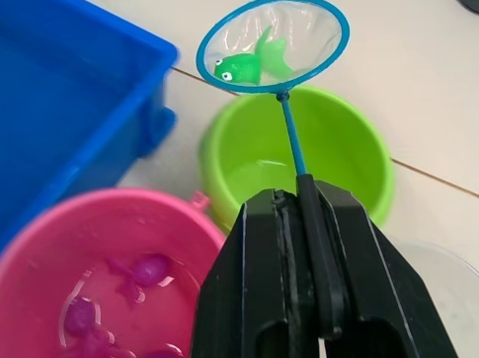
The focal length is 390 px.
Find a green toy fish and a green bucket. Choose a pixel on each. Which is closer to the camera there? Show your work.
Green toy fish: pixel (242, 68), depth ≈ 19.3 cm
Green bucket: pixel (327, 125), depth ≈ 27.4 cm
Compare the depths: 19.3 < 27.4
Closer to the camera: green toy fish
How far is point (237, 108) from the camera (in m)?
0.244
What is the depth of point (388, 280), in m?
0.061
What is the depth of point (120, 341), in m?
0.220
